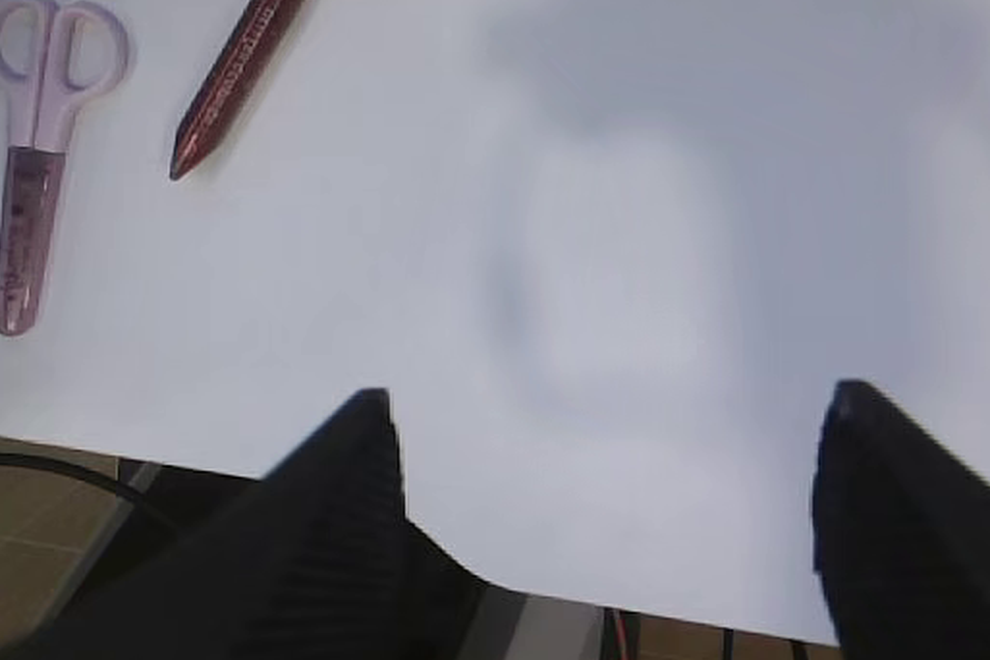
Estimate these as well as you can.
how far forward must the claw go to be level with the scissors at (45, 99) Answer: 23.4 centimeters ahead.
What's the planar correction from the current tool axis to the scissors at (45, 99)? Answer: Go 19.6 centimeters left and 3.1 centimeters down.
